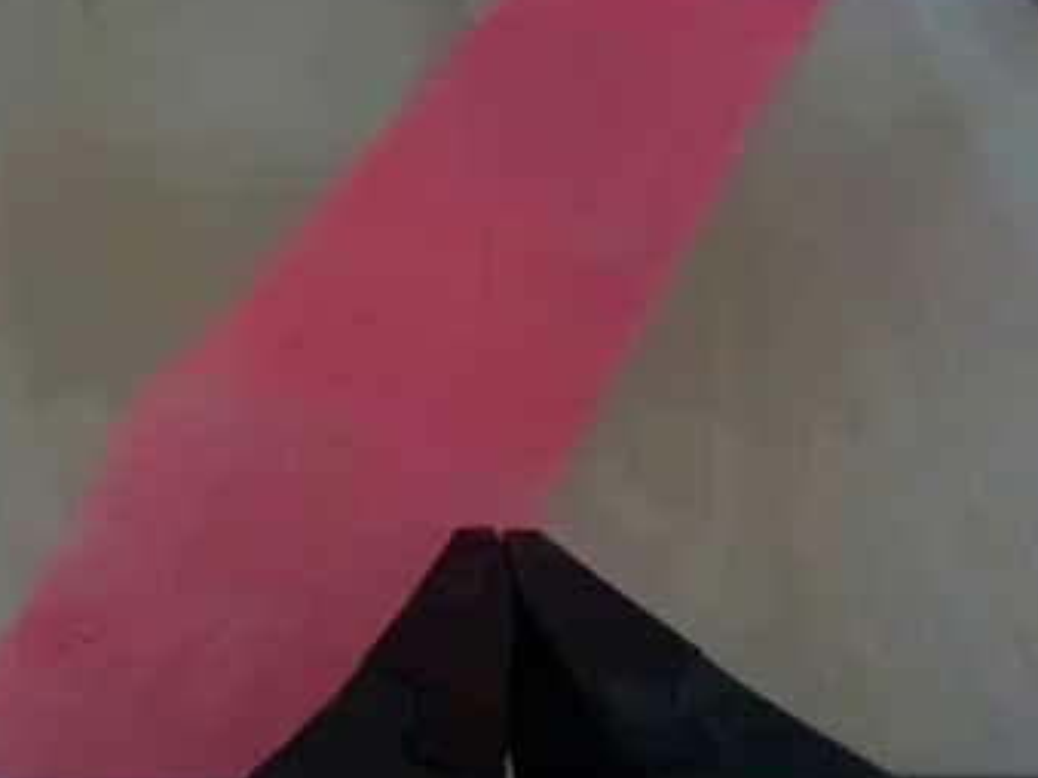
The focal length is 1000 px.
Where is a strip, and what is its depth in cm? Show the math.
Position in the image: (362, 421)
Edge pixels: (281, 253), (549, 486)
Size in pixels = √((549 - 281)² + (486 - 253)²) = 355 px
Actual size ≈ 4.9 cm
Distance = focal length · actual size / size in pixels = 1000 · 4.9 / 355 = 13.8 cm
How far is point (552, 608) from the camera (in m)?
0.082
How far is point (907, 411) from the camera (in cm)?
14.1
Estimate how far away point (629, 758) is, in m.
0.060
